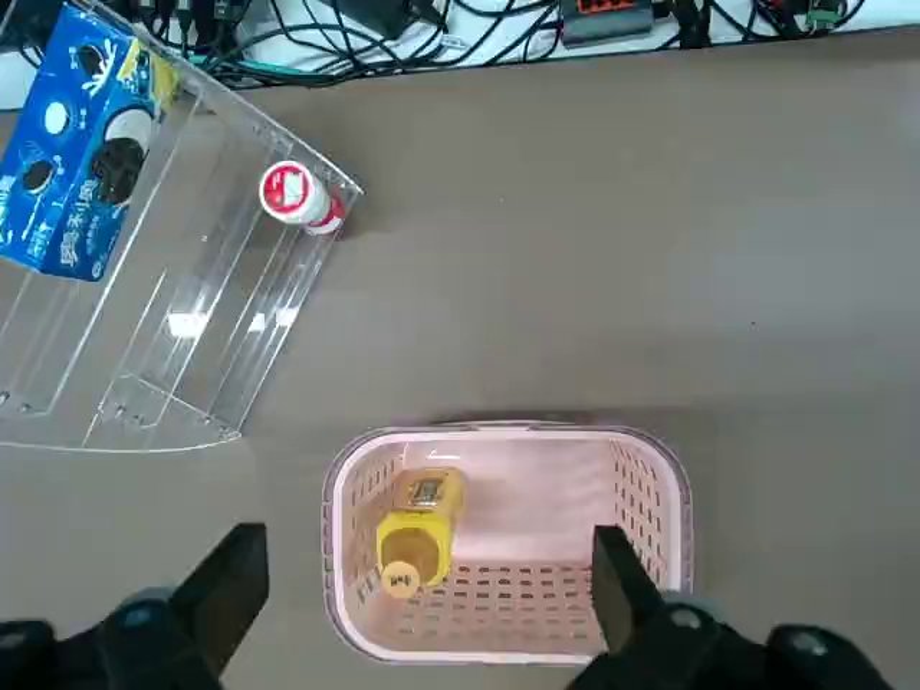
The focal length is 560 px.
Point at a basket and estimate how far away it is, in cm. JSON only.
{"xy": [661, 490], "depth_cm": 45.8}
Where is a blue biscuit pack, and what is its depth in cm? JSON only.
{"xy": [79, 144], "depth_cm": 37.8}
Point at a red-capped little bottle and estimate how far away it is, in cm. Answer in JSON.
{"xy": [295, 196], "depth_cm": 50.7}
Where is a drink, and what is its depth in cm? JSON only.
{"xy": [414, 525], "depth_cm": 45.3}
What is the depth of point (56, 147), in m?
0.38
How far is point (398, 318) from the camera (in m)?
0.63
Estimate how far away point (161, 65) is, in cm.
40.8
